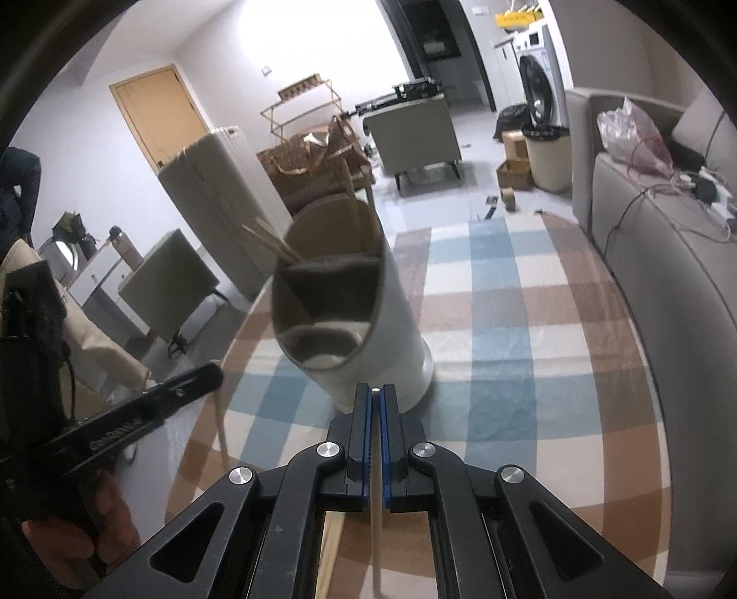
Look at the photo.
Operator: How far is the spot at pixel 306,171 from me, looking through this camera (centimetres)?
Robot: About 155.5 centimetres
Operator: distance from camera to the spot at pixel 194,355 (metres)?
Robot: About 1.156 metres
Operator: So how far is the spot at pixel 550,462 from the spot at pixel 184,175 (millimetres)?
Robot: About 1182 millimetres
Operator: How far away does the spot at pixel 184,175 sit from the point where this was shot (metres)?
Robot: About 0.741 metres
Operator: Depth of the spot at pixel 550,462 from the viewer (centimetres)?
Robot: About 18.3 centimetres
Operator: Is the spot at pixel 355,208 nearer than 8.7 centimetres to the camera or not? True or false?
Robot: False
